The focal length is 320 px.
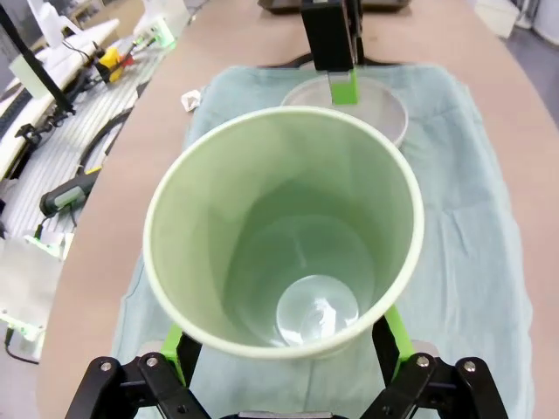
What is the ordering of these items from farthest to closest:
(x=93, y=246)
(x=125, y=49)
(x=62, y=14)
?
(x=62, y=14), (x=125, y=49), (x=93, y=246)

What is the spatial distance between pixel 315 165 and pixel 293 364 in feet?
0.515

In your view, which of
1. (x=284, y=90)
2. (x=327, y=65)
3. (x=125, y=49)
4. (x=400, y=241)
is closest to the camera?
(x=400, y=241)

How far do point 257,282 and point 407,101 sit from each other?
10.88 inches

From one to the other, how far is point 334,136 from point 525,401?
0.246 metres

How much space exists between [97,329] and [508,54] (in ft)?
2.223

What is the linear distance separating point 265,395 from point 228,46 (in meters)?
0.496

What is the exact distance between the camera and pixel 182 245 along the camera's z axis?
4.54 inches

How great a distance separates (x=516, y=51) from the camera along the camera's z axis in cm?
176.7

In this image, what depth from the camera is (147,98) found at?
1.411ft

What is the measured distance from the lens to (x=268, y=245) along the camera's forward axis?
15.8cm

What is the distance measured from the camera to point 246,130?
0.114 meters

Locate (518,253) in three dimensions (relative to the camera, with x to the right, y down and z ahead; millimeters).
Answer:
(208, 33, 227)

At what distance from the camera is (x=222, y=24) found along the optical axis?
1.722 feet

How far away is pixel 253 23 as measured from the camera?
0.506 m

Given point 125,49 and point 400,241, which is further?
point 125,49

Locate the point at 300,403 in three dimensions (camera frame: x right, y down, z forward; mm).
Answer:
(12, 134, 200)

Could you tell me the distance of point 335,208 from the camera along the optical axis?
13.8 cm

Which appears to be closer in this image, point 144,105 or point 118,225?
point 118,225

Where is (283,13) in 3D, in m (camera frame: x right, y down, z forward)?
(-0.001, -0.379, 0.507)

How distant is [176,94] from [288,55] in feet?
0.568

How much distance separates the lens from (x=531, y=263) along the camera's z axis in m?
0.222

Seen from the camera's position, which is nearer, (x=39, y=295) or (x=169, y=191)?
(x=169, y=191)
